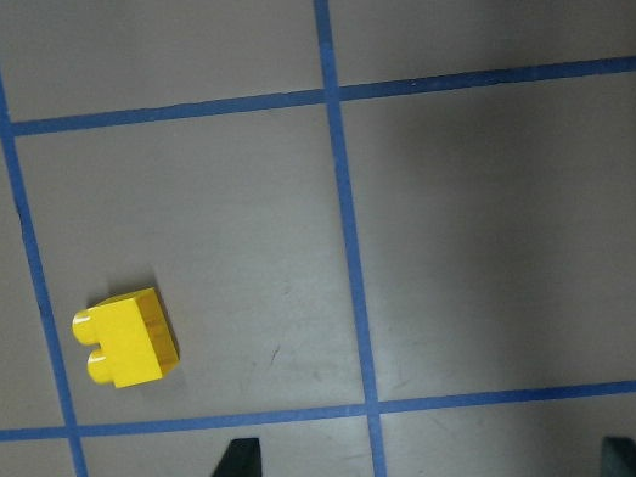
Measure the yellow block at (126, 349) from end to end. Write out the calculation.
Real size: about 6.4 cm
Edges: (109, 298), (138, 382)
Size in the image = sqrt((138 - 109)^2 + (382 - 298)^2) = 89 px
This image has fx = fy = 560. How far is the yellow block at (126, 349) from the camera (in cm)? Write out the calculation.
Distance = focal length * real size / size in the image = 560 * 6.4 / 89 = 40.3 cm
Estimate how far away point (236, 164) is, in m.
0.407
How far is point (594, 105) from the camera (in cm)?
39.4
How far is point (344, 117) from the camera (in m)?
0.400
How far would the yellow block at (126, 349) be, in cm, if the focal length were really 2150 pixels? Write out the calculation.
Distance = focal length * real size / size in the image = 2150 * 6.4 / 89 = 154.6 cm
